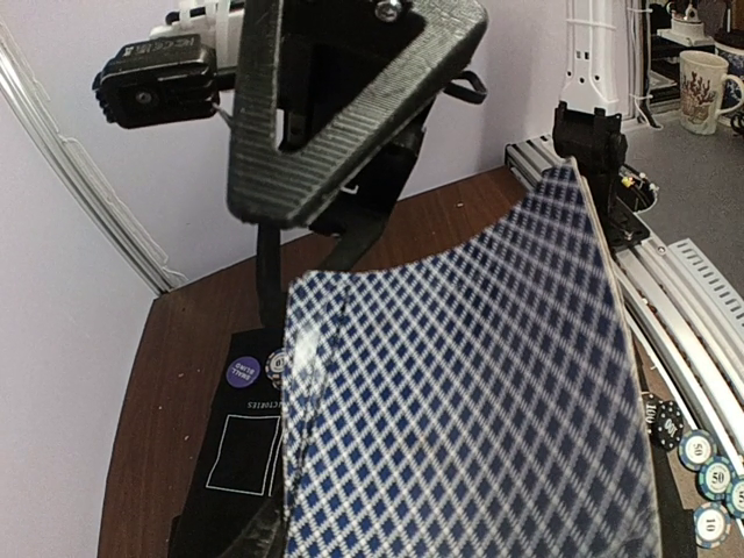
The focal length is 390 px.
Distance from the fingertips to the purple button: 416 mm.
